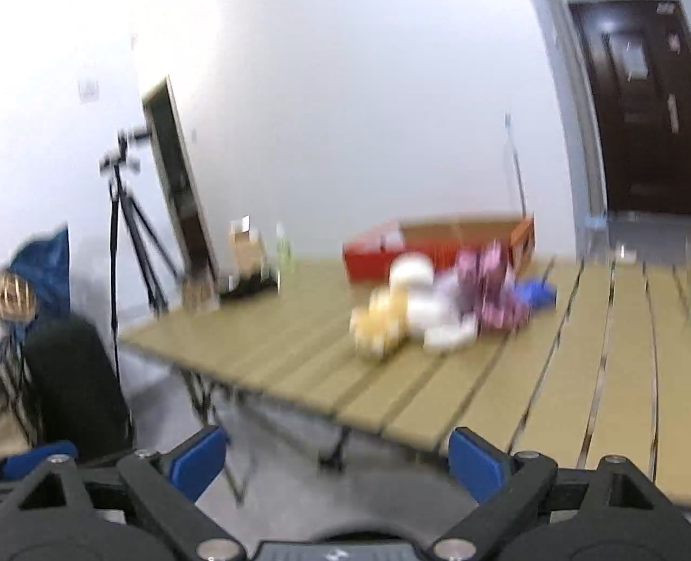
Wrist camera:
Find how much deeper the point at <469, 57> is than the point at <124, 433> in this image. Measure in centimeters. Answer: 53.0
Pick the farther one: the point at <324, 442> or the point at <269, 275>. Answer: point at <324, 442>
camera to the point at <376, 332> distance pls
Measure in centimeters. Answer: 45.9
